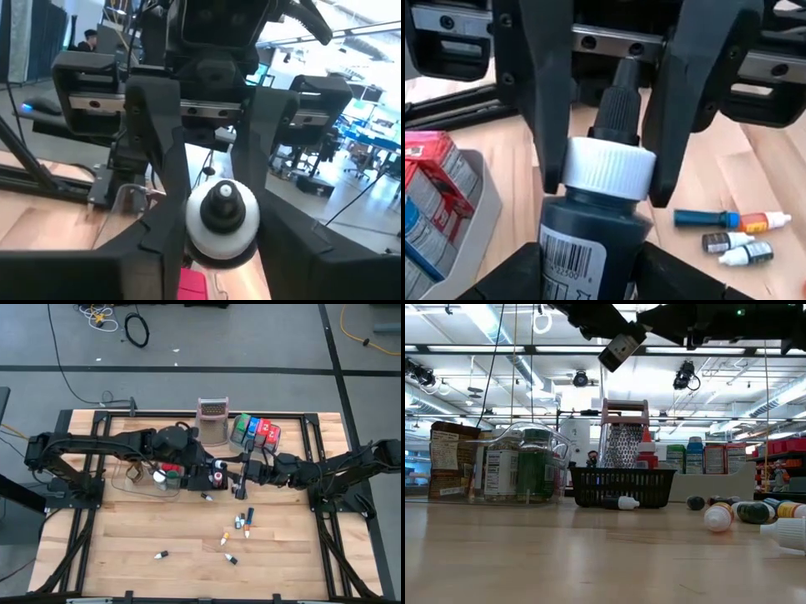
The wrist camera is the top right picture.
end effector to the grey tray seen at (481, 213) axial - 29 cm
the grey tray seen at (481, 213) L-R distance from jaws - 10 cm to the left
